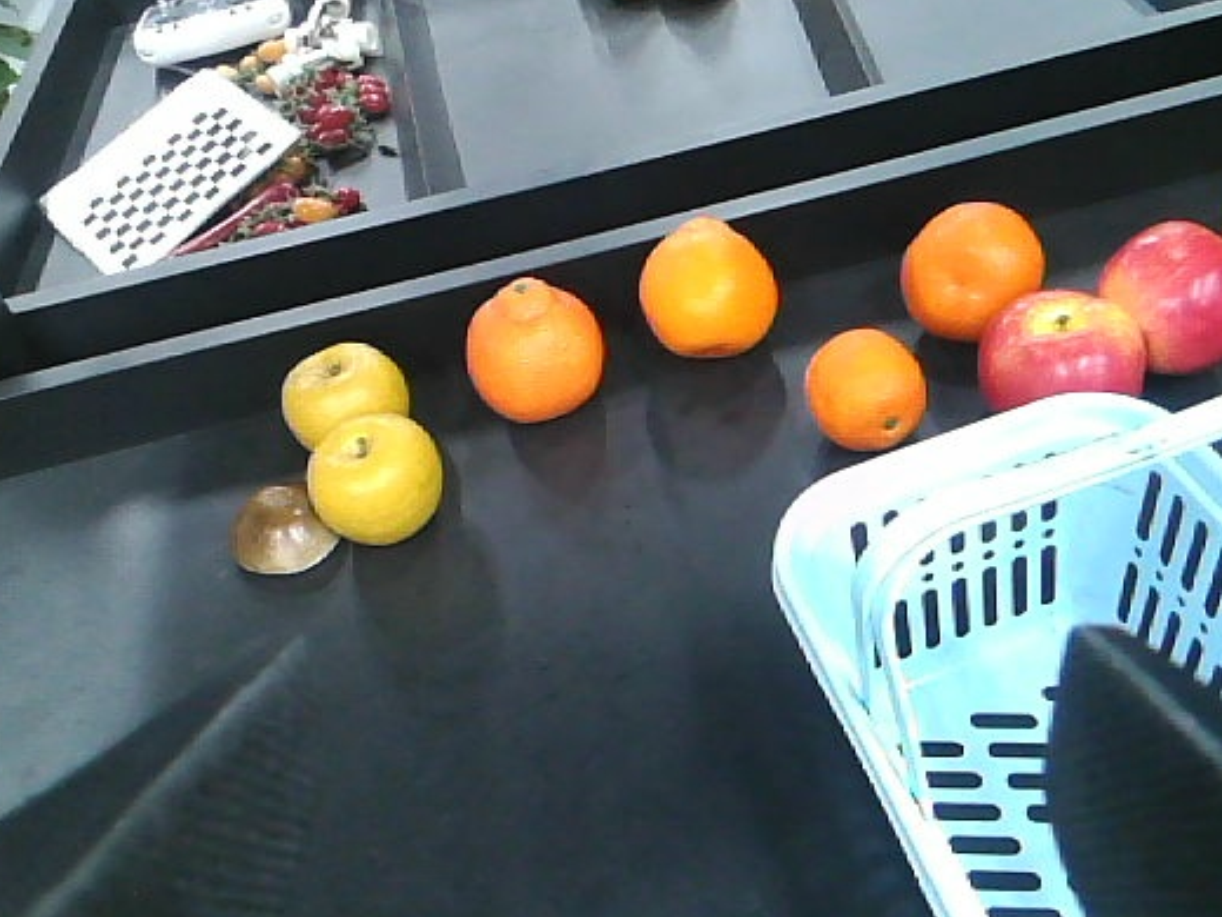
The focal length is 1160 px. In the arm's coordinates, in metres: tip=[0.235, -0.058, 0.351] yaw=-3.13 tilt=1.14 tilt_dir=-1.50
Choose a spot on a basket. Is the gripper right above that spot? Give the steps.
Basket: at (908, 567)
Where the gripper would land: below the image
Error right in the image ≈ 0.050 m
Error up in the image ≈ 0.165 m
Image right, in the arm's axes = (cos(yaw), sin(yaw)) = (cos(-3.13), sin(-3.13)) = (-1.000, -0.012)
Image up, in the arm's axes = (-sin(yaw), cos(yaw)) = (0.012, -1.000)
Move = error right × image right + error up × image up = 0.050 × (-1.000, -0.012) + 0.165 × (0.012, -1.000) = (-0.048, -0.166) m
Goal = tip + move = (0.235, -0.058) + (-0.048, -0.166) = (0.187, -0.224) m
Distance to move = √((-0.048)² + (-0.166)²) = 0.173 m
Lined up (within 0.02 m)? 0.173 ≥ 0.02, so no
